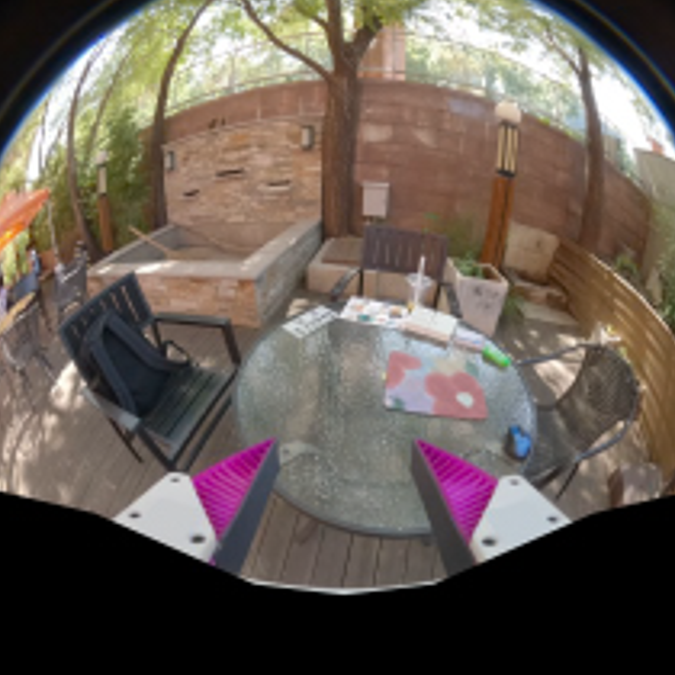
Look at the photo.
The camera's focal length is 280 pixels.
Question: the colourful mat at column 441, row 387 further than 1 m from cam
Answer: No.

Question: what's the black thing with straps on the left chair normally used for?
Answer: carrying belongings

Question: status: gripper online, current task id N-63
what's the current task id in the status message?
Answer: the current task id is N-63.

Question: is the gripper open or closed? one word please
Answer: open

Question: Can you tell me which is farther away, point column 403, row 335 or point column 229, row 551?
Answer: Point column 403, row 335.

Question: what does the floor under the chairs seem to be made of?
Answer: wooden planks

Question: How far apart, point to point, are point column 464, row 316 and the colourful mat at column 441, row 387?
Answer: 1.56 m.

